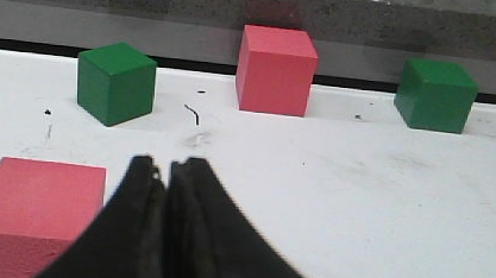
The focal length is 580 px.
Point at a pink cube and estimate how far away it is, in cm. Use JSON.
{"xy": [276, 57], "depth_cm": 50.1}
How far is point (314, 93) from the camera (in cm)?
57.3
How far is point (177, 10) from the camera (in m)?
0.565
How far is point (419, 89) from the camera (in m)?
0.519
